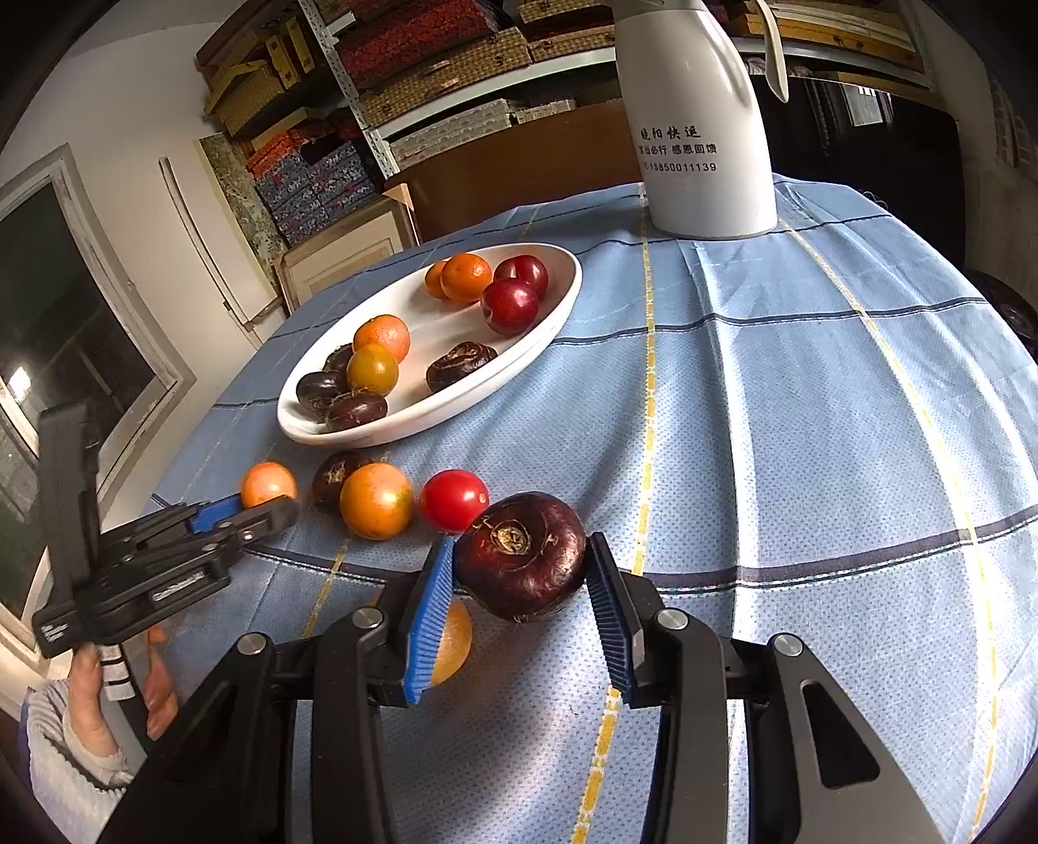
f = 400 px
### In this image, would the plate near (438, 326) be right or left of the blue checked cloth near (834, 467)?
left

### Given that the chestnut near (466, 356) won't move, must the blue checked cloth near (834, 467) go left or right to reach it?
left

### Answer right or left: where is the blue checked cloth near (834, 467) relative to the red fruit near (510, 303) in the photo?
right

### Within the camera frame, is the red fruit near (510, 303) situated up or down from the blue checked cloth near (834, 467)?
up

### To reach the plate near (438, 326) in this image, which way should the blue checked cloth near (834, 467) go vertically?
up

### The blue checked cloth near (834, 467) is the target. Does the chestnut need to go farther from the camera or closer to it to reach it? Answer with one word.
closer

### Which way, closer to the camera or farther from it, must the red fruit near (510, 303) be carried to arrive at the blue checked cloth near (834, 467)?
closer

